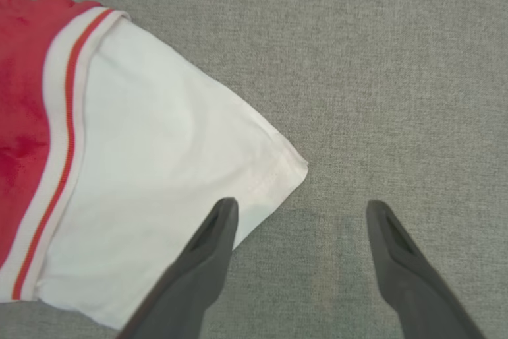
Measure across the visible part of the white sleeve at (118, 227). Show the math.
Actual size ≈ 12.9 cm
Endpoints: (61, 308), (221, 84)
Size in the image = √((221 - 61)² + (308 - 84)²) = 275 px
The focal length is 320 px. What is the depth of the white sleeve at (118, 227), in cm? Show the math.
Distance = focal length × actual size / size in the image = 320 × 12.9 / 275 = 15.0 cm
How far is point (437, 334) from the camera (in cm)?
6.4
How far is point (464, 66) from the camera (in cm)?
17.3
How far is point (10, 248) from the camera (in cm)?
13.9
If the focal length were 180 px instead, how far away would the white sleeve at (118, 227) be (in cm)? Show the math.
Distance = focal length × actual size / size in the image = 180 × 12.9 / 275 = 8.4 cm
